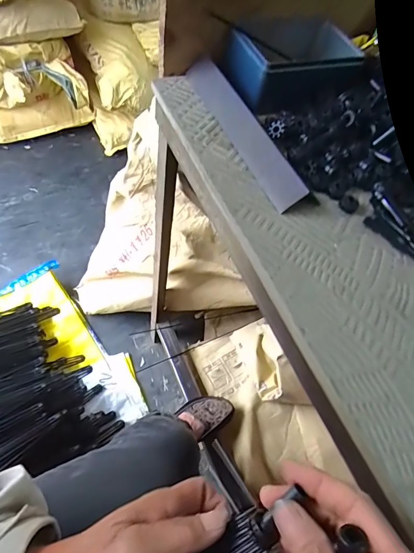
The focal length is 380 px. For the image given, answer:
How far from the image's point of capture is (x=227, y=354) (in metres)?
1.017

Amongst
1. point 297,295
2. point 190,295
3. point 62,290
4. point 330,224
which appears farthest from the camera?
point 62,290

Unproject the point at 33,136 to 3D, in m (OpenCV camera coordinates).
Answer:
(-0.711, -0.574, 1.562)

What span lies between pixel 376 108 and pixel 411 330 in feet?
0.904

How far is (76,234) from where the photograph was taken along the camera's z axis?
1.311 metres

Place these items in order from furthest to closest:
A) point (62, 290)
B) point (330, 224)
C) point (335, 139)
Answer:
point (62, 290), point (335, 139), point (330, 224)

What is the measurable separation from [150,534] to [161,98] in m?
0.446

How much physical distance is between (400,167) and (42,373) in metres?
0.902

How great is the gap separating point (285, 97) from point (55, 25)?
3.857ft

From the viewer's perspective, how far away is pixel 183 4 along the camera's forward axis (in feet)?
1.357

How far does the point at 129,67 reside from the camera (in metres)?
1.439

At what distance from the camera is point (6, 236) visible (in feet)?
4.285

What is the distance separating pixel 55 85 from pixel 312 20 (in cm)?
125.0

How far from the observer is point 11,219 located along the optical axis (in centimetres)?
133.7

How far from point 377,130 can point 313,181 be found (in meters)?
0.113

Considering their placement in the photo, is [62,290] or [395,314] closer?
[395,314]

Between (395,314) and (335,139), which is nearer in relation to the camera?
(395,314)

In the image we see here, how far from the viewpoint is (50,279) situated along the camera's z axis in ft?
3.789

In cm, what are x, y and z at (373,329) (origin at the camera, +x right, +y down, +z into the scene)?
(14.2, 4.5, 32.6)

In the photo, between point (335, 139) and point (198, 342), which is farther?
point (198, 342)

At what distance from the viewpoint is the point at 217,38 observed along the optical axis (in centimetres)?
47.4

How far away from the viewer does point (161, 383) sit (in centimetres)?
107.6

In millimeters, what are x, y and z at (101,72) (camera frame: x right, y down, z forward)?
(-409, -792, 1478)
